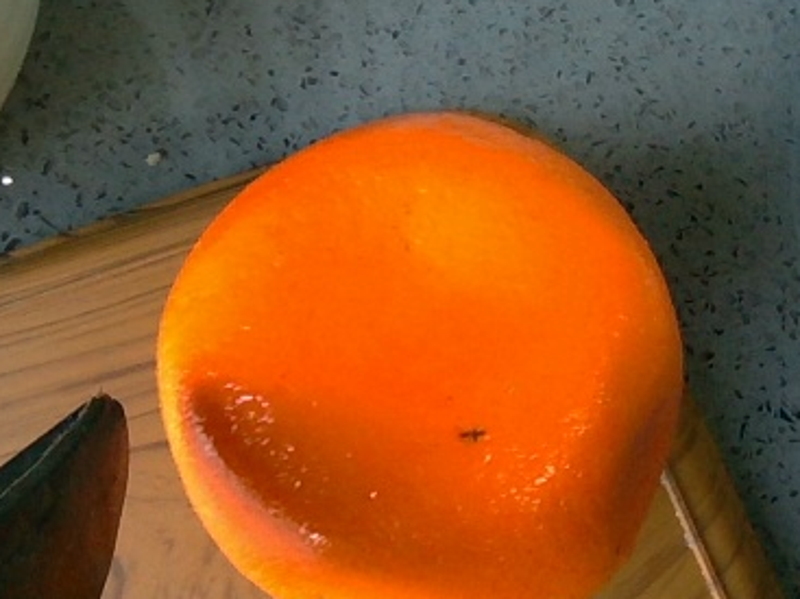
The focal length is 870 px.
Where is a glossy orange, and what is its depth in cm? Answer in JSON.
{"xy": [423, 347], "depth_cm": 10.4}
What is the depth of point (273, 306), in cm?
10.6
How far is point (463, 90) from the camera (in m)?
0.191
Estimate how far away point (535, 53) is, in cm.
19.4
